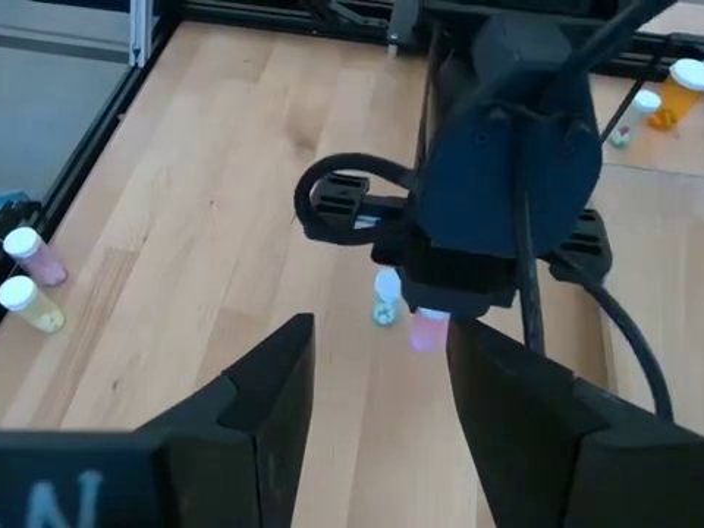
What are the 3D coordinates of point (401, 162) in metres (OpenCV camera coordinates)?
(0.054, -0.113, 0.525)

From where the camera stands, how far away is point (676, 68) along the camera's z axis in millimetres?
518

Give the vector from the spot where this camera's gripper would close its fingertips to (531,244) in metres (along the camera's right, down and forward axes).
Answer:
(0.057, -0.024, 0.061)

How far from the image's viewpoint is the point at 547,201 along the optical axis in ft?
0.550

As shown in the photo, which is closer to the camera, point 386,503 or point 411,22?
point 386,503

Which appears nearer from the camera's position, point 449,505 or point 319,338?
point 449,505

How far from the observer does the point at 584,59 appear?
141mm

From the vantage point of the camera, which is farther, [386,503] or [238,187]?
[238,187]

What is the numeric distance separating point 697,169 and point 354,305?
0.423 m

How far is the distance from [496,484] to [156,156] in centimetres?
52.0

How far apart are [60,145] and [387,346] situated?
64.81 inches

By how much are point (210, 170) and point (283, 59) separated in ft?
0.669

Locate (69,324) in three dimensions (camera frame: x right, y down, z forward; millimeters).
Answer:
(-252, 54, 412)

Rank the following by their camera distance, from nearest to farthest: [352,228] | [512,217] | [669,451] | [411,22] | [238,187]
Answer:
[669,451] → [512,217] → [352,228] → [238,187] → [411,22]

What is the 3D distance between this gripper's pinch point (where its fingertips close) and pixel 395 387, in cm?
30.0

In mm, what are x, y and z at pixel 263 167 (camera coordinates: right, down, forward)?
(-97, -105, 512)

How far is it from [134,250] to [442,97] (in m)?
0.377

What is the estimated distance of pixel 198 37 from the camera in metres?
0.628

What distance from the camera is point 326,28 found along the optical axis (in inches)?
24.48

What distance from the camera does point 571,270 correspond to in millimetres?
262

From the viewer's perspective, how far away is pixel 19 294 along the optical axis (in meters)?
0.357

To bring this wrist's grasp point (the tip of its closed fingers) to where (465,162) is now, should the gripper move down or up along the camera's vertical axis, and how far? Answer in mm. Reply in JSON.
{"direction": "up", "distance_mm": 52}

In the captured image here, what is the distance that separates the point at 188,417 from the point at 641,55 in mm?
767

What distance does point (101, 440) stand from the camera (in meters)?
0.034

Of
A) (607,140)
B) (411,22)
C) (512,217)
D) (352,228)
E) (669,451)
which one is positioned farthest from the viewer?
(411,22)

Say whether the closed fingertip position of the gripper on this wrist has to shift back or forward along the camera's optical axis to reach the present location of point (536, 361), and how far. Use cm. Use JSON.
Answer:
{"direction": "back", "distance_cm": 2.7}

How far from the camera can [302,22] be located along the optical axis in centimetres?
62.3
